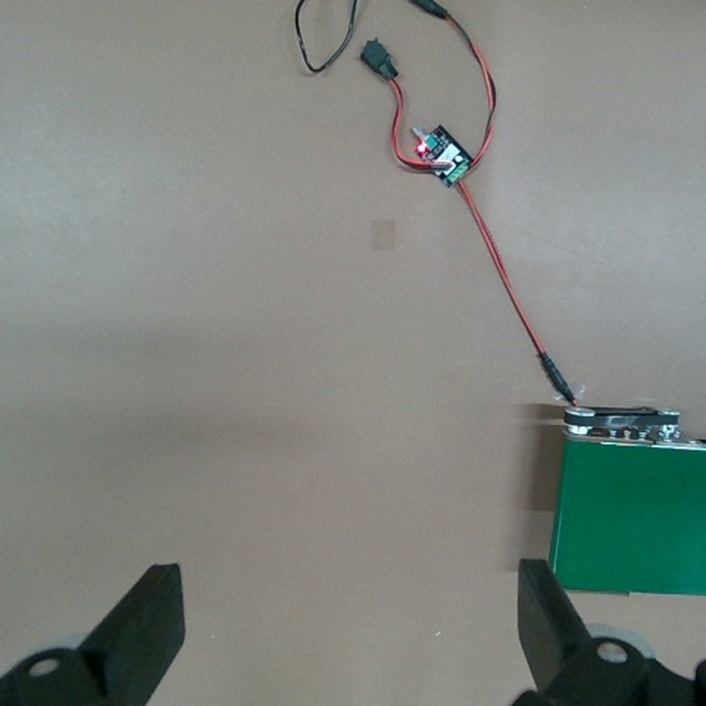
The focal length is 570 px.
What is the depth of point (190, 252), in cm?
56.4
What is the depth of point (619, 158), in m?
0.557
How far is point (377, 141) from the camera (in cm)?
55.0
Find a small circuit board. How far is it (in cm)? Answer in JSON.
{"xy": [436, 146], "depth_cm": 54.5}
